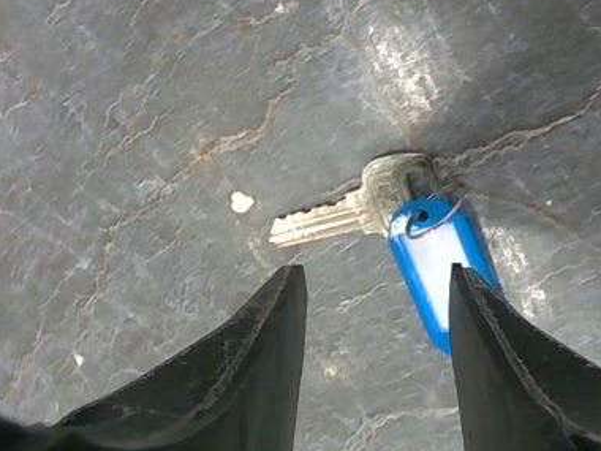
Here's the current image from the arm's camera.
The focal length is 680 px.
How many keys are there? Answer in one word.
One

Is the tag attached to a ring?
Yes, a thin metal ring passes through the tag.

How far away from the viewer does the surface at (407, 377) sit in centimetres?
about 19.3 centimetres

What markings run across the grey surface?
Pale, irregular, crack-like veins

